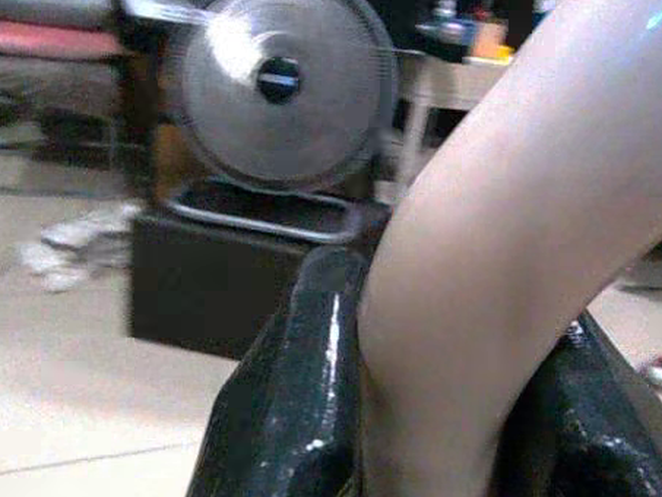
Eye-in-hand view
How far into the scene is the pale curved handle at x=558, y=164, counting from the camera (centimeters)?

Roughly 5.6cm from the viewpoint.

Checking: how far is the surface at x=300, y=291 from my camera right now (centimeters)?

About 7.1cm from the camera.

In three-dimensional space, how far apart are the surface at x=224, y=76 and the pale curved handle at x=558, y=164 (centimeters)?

That's roughly 108.5cm.

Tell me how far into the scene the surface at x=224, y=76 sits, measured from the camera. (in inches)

Roughly 42.3in from the viewpoint.

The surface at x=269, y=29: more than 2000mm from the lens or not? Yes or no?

no

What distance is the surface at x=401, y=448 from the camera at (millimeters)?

Maybe 71mm.

